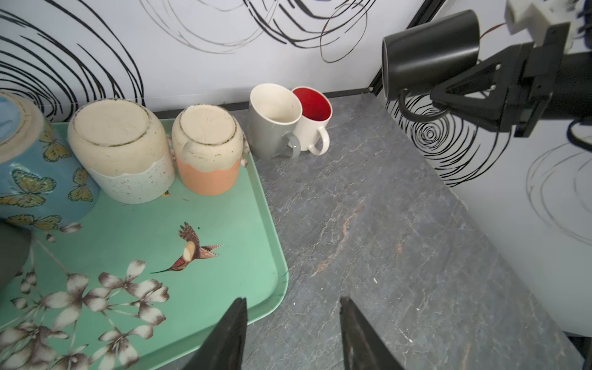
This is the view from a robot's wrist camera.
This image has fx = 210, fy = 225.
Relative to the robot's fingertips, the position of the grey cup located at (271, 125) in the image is higher.
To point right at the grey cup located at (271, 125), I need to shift 0.031 m left and 0.028 m up.
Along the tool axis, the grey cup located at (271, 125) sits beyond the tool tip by 0.238 m.
